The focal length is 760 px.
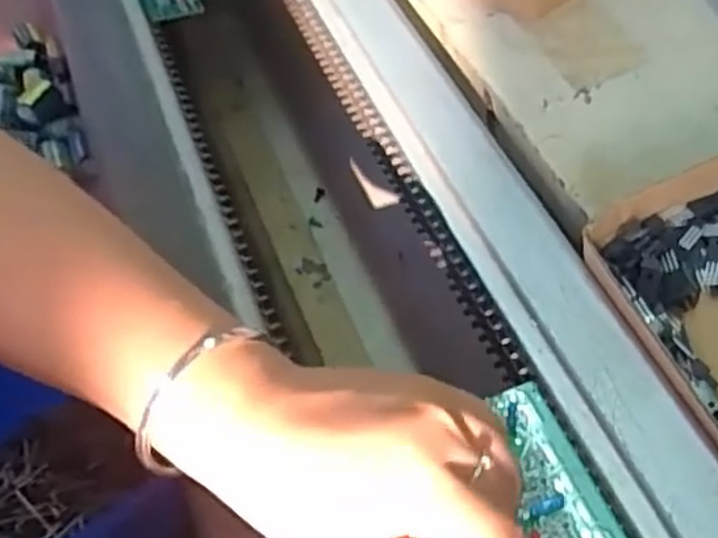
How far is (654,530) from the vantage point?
0.880ft

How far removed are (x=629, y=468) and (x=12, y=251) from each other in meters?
0.232

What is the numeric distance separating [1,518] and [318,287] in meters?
0.227

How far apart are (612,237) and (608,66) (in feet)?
0.551

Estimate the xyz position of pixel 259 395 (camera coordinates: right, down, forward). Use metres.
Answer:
(-0.029, 0.042, 0.264)

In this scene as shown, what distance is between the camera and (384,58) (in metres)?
0.487

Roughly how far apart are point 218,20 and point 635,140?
452mm

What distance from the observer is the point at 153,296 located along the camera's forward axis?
0.943 feet

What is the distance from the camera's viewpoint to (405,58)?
1.590 ft

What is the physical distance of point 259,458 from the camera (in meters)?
0.261

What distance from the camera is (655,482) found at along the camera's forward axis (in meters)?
0.277

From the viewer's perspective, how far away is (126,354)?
28.2 cm

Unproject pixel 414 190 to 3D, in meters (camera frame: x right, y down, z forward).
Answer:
(0.035, -0.042, 0.435)

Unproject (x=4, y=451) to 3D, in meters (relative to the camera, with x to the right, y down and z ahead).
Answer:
(-0.154, 0.087, 0.399)

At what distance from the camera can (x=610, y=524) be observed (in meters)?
0.284

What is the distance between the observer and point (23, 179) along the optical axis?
1.076 feet
